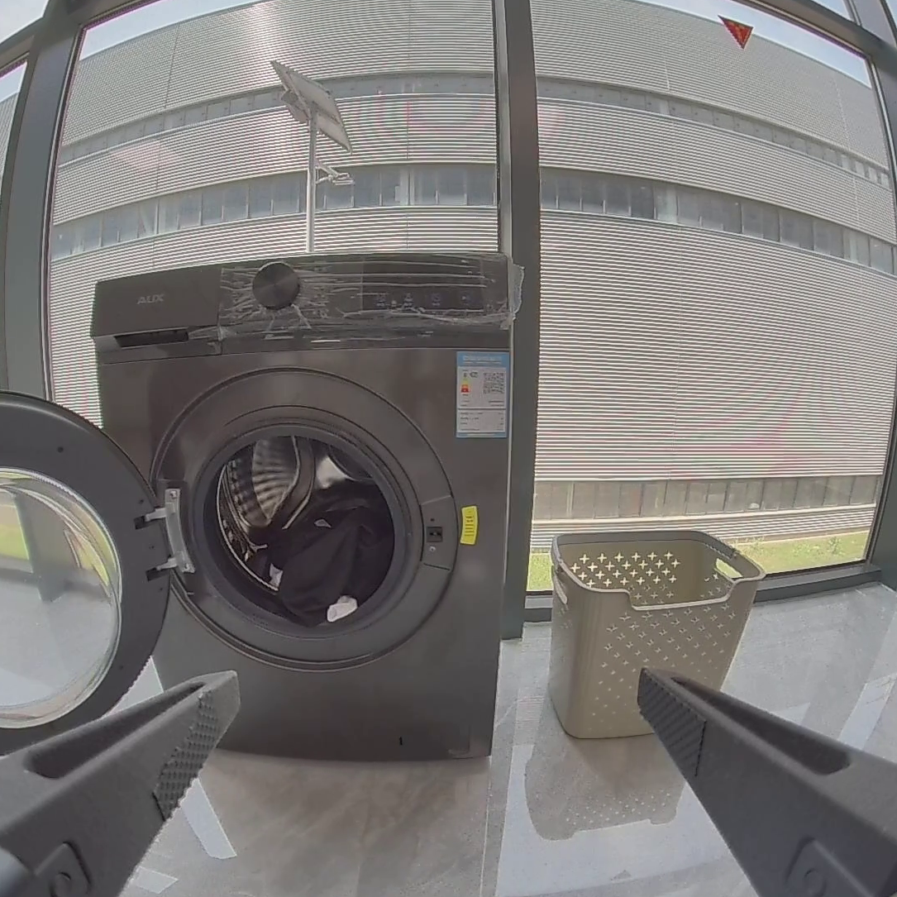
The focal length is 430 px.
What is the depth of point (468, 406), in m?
0.54
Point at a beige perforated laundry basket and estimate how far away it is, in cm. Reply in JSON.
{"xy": [608, 600], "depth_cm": 64.0}
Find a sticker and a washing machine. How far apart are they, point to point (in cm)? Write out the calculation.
Sticker: pixel (480, 371), depth ≈ 53.3 cm
Washing machine: pixel (310, 415), depth ≈ 54.3 cm
Gap in the image plane ≈ 22.5 cm
Depth gap = 54.3 − 53.3 = 1.0 cm
Straight-line distance = √(gap in the image plane² + depth gap²) = √(22.5² + 1.0²) = 22.5 cm
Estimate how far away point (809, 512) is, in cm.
114.2
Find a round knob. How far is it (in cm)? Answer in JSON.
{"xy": [277, 283], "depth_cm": 48.9}
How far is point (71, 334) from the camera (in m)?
1.07
